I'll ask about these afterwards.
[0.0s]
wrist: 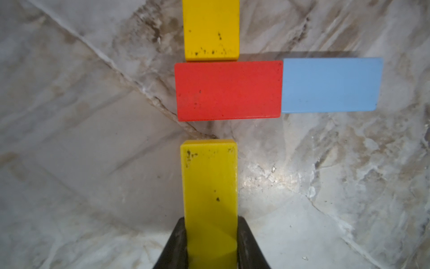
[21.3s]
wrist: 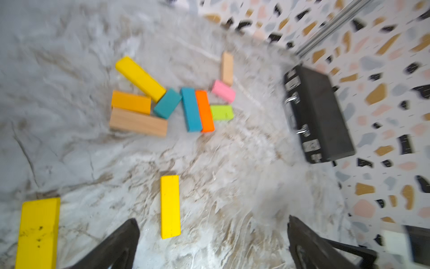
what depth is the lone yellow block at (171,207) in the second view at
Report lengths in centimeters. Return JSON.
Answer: {"answer_cm": 25.7}
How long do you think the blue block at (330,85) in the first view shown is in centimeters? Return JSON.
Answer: {"answer_cm": 6.0}
